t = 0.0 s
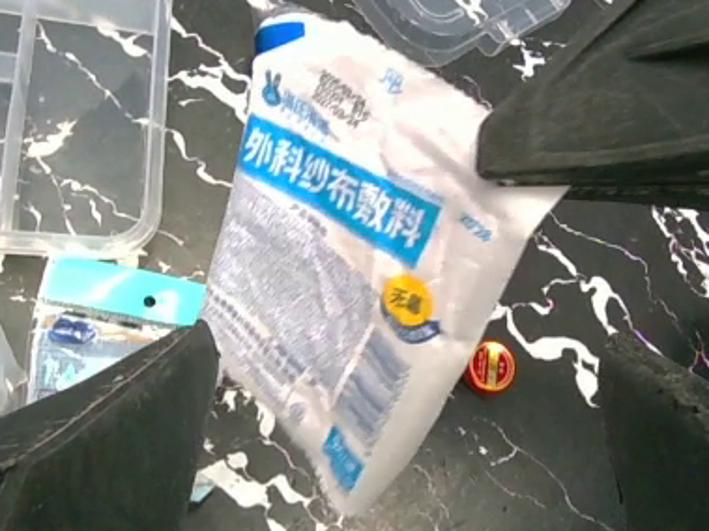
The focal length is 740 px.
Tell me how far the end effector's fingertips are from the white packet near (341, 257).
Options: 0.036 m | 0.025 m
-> 0.025 m
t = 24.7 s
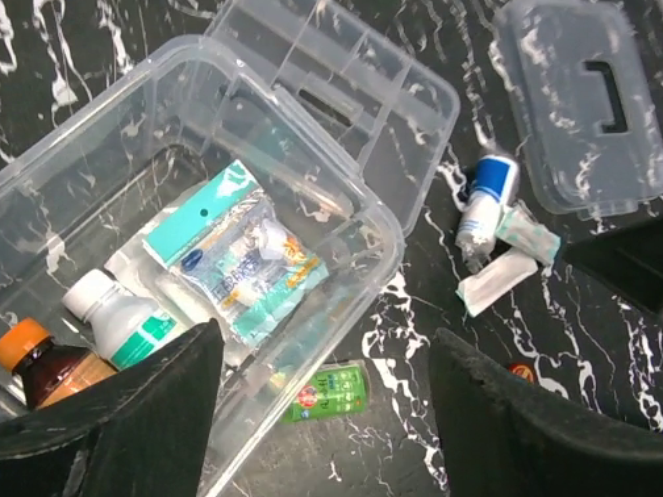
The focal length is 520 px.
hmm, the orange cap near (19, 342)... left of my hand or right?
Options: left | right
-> left
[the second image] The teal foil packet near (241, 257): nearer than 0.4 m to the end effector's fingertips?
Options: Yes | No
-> Yes
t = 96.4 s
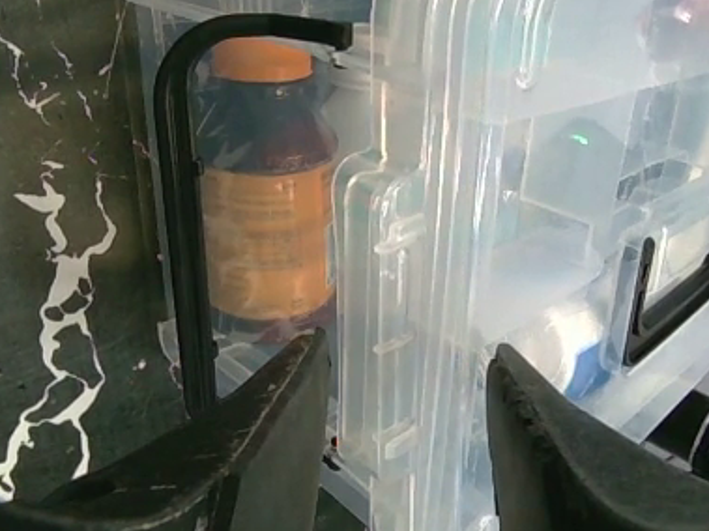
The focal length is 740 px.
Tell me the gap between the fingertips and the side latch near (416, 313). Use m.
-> 0.014 m
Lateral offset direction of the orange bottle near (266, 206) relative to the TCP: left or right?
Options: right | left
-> left
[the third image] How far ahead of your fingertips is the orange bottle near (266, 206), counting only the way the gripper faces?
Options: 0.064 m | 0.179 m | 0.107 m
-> 0.064 m
